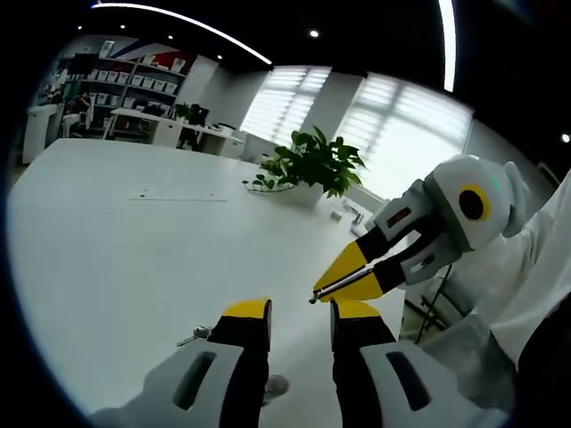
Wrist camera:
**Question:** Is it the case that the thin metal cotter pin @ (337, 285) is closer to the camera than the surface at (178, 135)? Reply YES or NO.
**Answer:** YES.

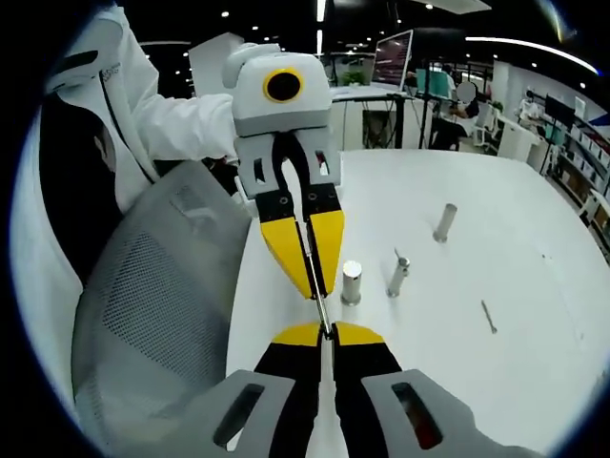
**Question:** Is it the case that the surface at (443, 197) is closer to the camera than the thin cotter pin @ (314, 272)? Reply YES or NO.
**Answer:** NO.

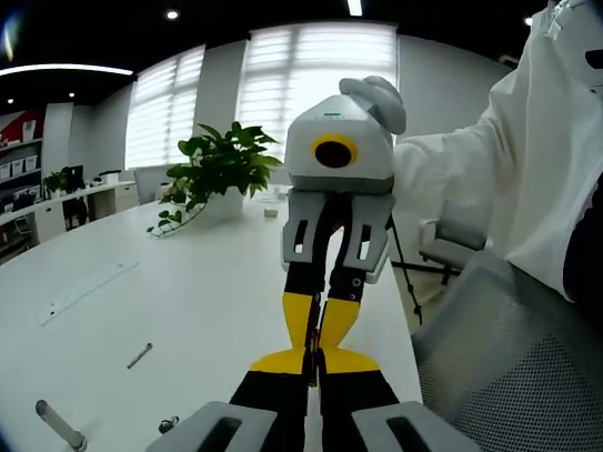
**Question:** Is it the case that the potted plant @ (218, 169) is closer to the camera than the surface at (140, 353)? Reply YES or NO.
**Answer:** NO.

